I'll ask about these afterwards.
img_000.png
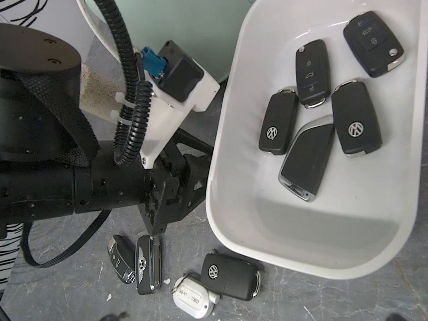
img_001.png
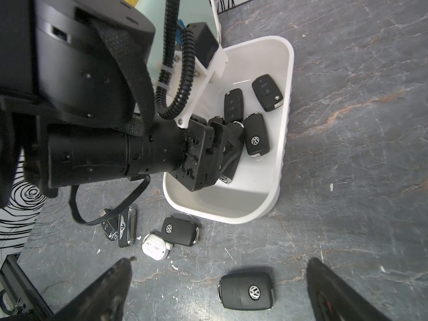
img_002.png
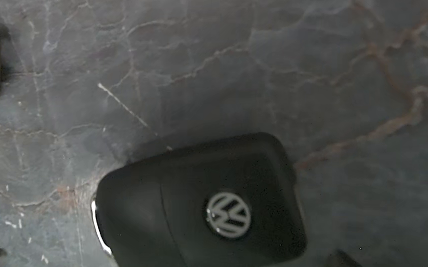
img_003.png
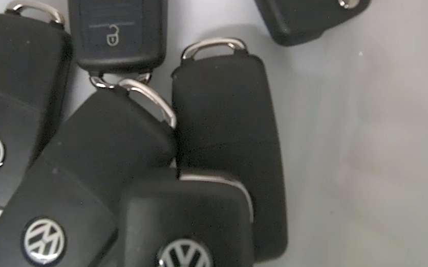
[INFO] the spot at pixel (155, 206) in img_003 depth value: 8 centimetres
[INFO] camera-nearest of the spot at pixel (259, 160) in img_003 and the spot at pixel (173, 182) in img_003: The spot at pixel (173, 182) in img_003
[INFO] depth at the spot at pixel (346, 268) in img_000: 15 centimetres
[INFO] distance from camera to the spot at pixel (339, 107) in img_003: 12 centimetres
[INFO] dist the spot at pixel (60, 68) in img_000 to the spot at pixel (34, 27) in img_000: 68 centimetres
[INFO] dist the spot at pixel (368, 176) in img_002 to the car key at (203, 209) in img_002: 5 centimetres
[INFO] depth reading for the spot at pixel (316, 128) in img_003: 12 centimetres
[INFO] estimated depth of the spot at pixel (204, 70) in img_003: 11 centimetres
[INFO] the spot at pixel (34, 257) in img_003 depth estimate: 10 centimetres
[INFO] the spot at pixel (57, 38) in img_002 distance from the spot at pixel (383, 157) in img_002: 12 centimetres
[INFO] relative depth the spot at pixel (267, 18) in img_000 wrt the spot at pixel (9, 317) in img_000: -30 centimetres
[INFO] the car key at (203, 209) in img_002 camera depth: 10 centimetres
